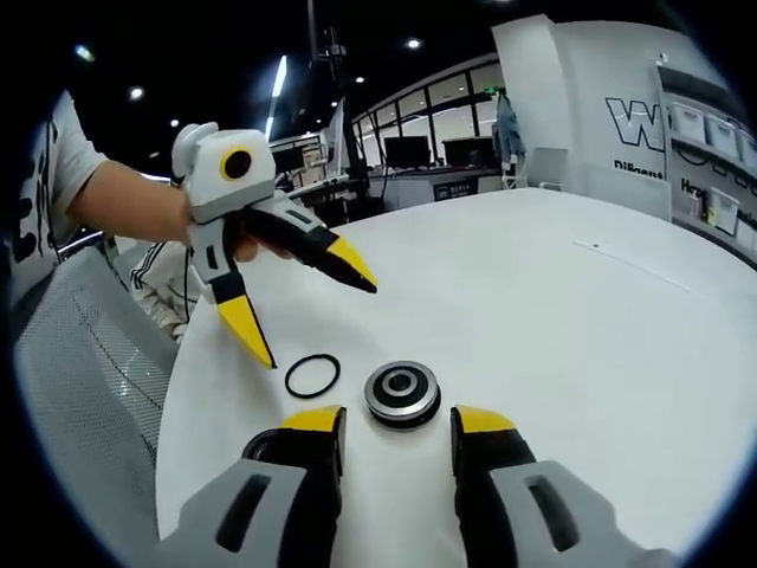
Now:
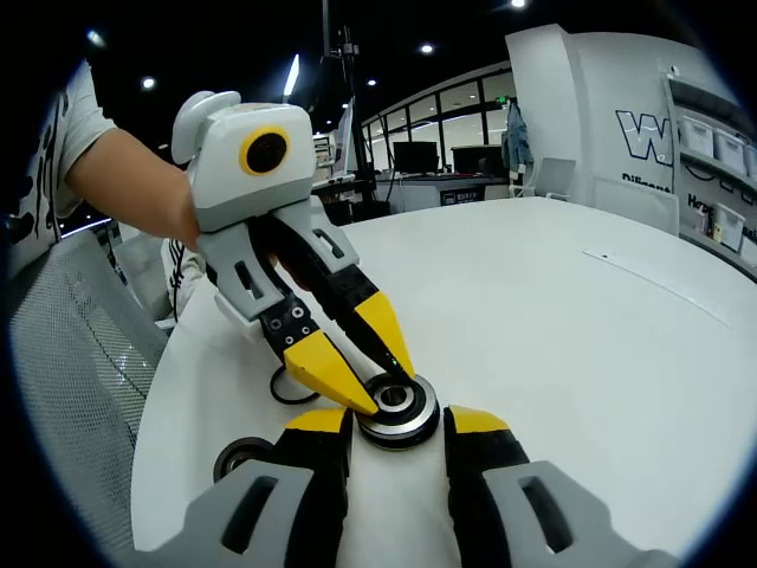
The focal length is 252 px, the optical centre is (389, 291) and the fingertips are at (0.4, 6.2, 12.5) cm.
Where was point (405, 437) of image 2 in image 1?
[410, 418]
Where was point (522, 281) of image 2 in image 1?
[514, 274]
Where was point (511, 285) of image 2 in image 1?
[504, 278]
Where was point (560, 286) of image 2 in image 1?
[551, 278]
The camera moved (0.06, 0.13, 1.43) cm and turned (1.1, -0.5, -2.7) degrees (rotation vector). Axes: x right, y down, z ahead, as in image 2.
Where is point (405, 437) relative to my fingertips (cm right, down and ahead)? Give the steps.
Same point in image 1: (410, 418)
Lens distortion: too large to triangulate
Depth ≈ 10.1 cm
Right of the camera ≈ 0.7 cm
Down from the camera ≈ 6.6 cm
From the fingertips = (right, down, depth) − fingertips = (0.7, 6.6, 10.1) − (0.4, 6.2, 12.5) = (0.3, 0.4, -2.4) cm
Would the fingertips close on that exact spot? yes
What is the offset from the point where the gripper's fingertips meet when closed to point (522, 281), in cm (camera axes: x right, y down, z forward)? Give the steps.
Same point in image 1: (514, 274)
Lens distortion: small
Without the rotation = (514, 274) rotated by (-1.1, 0.5, 2.7) degrees = (517, 285)
Disparity in x = 517 − 522 = -5 px, too small to triangulate
Depth ≈ 24.6 cm
Right of the camera ≈ 14.3 cm
Down from the camera ≈ -1.2 cm
From the fingertips = (right, down, depth) − fingertips = (14.3, -1.2, 24.6) − (0.4, 6.2, 12.5) = (13.9, -7.4, 12.1) cm
Would the fingertips close on that exact spot? no
